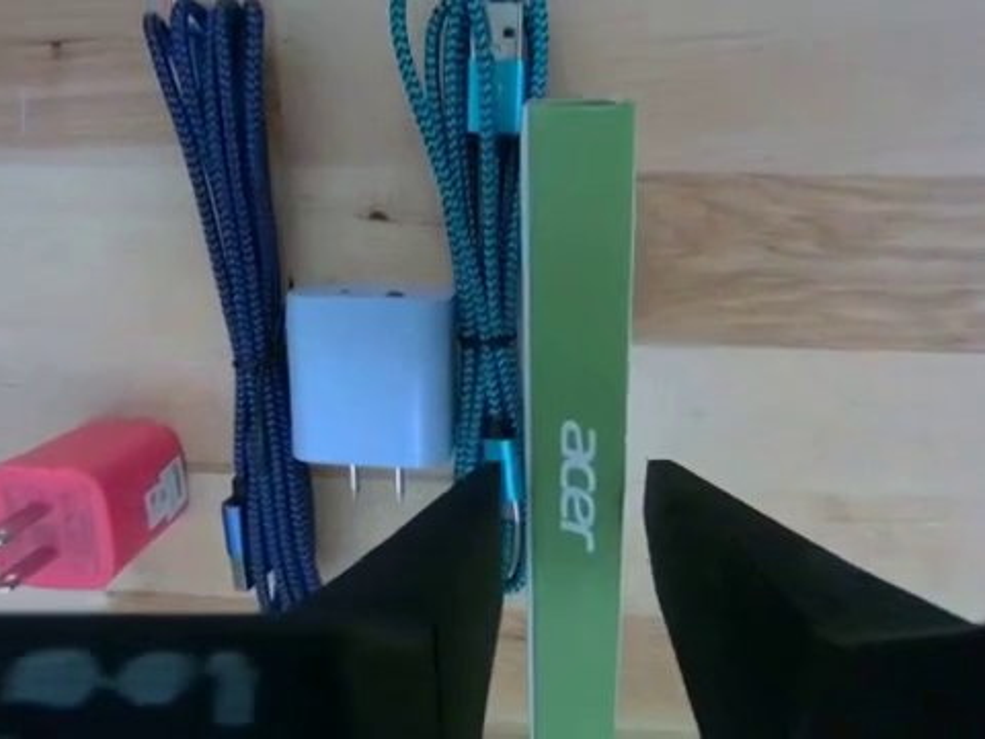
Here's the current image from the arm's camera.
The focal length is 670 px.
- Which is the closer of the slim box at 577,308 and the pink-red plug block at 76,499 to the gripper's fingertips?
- The slim box.
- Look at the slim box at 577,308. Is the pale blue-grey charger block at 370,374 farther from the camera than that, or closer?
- Farther.
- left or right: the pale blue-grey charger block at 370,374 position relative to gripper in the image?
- Left.
